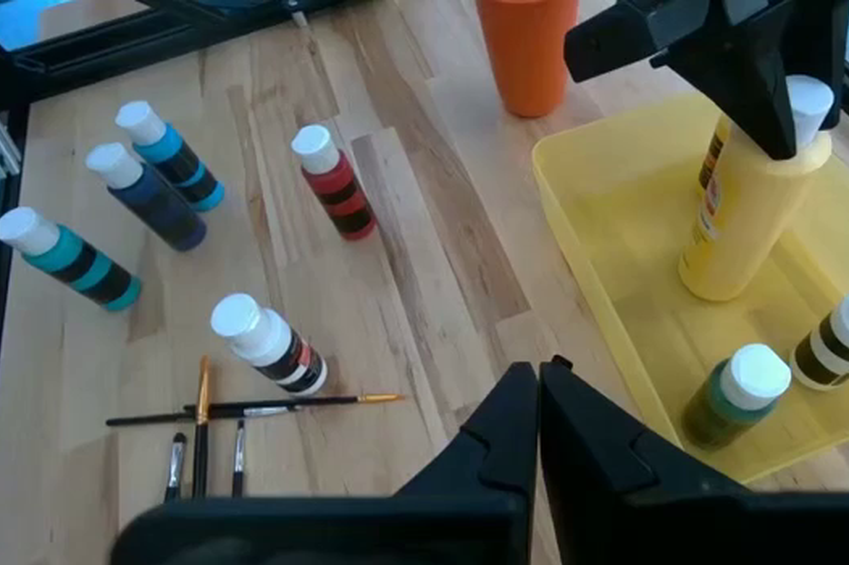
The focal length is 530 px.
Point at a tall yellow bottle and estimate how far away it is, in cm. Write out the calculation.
Pixel: (757, 188)
Opposite edges: (717, 163), (794, 210)
Apparent size = √((794 − 717)² + (210 − 163)²) = 90 px
Physical size ≈ 4.8 cm
Depth = focal length × physical size / apparent size = 530 × 4.8 / 90 = 28.3 cm
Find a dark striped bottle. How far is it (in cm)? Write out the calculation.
Pixel: (54, 249)
Opposite edges: (56, 277), (80, 237)
Apparent size = √((80 − 56)² + (277 − 237)²) = 47 px
Physical size ≈ 3.3 cm
Depth = focal length × physical size / apparent size = 530 × 3.3 / 47 = 37.2 cm
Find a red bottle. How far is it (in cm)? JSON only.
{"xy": [330, 175], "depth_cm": 36.9}
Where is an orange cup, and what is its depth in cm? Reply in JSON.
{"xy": [526, 25], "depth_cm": 38.0}
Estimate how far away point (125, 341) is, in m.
0.409
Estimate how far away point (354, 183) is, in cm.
39.3
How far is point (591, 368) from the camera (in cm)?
35.9
